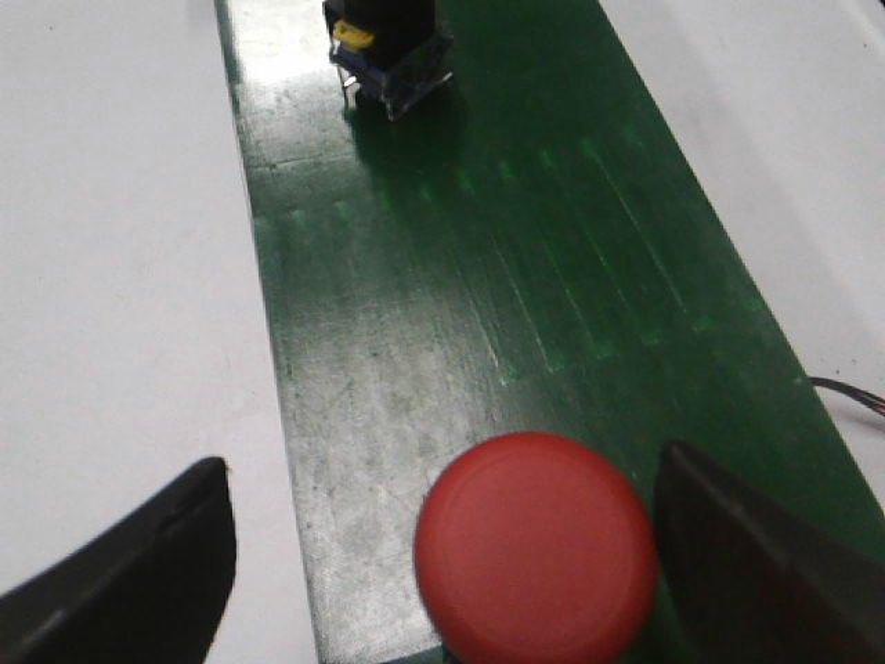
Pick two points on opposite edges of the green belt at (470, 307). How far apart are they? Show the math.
Real size: about 14.6 cm
Edge pixels: (271, 339), (743, 264)
Size in pixels = sqrt((743 - 271)^2 + (339 - 264)^2) = 478 px
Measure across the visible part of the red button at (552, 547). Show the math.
Real size: about 3.9 cm
Edge pixels: (414, 547), (654, 547)
Size in pixels = 654 - 414 = 240 px
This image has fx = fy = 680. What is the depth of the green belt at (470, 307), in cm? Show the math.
Distance = focal length * real size / size in pixels = 680 * 14.6 / 478 = 20.8 cm
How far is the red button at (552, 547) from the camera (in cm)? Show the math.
Distance = focal length * real size / size in pixels = 680 * 3.9 / 240 = 11.1 cm
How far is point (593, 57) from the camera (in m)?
0.254
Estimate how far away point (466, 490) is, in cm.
11.4
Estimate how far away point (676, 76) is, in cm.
34.3
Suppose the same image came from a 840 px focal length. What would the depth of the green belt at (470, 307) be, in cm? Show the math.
Distance = focal length * real size / size in pixels = 840 * 14.6 / 478 = 25.7 cm
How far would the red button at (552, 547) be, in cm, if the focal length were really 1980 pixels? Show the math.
Distance = focal length * real size / size in pixels = 1980 * 3.9 / 240 = 32.2 cm
